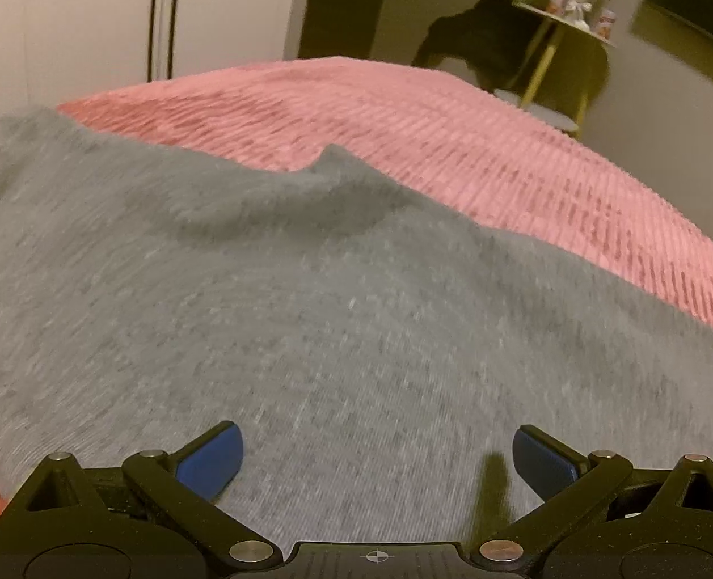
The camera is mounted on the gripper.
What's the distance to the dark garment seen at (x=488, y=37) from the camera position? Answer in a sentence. Its depth is about 154.8 centimetres.
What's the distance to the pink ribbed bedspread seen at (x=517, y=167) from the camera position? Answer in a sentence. Its depth is about 39.0 centimetres.
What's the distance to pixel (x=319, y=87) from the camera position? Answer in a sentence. Its depth is about 46.3 centimetres.
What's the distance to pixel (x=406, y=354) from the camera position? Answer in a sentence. Its depth is about 17.6 centimetres.
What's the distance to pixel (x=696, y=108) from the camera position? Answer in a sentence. Its depth is about 122.6 centimetres.
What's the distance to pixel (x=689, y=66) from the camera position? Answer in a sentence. Its depth is about 117.1 centimetres.
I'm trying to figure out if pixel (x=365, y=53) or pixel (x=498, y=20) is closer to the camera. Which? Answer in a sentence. Pixel (x=498, y=20) is closer.
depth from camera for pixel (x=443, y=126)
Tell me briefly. 43.3 centimetres or so.
